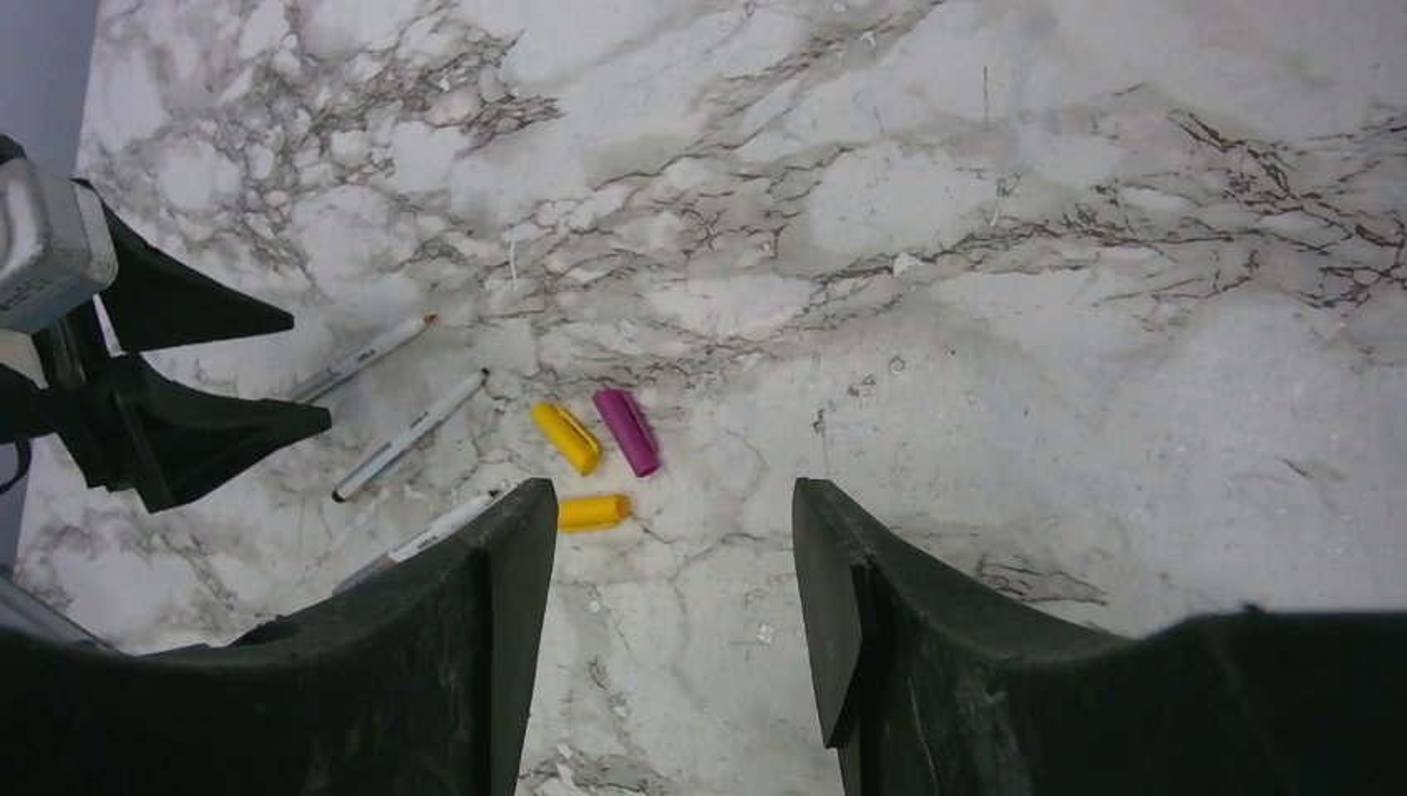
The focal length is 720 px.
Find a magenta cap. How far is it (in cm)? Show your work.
Pixel: (613, 402)
Edge pixels: (606, 388), (653, 470)
Size in the image = sqrt((653 - 606)^2 + (470 - 388)^2) = 95 px
Real size: about 4.1 cm
Depth = focal length * real size / size in the image = 720 * 4.1 / 95 = 31.1 cm
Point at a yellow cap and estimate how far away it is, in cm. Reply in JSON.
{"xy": [573, 440], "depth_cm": 31.9}
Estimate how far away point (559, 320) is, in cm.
34.0
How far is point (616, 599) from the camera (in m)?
0.31
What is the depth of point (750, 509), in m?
0.28
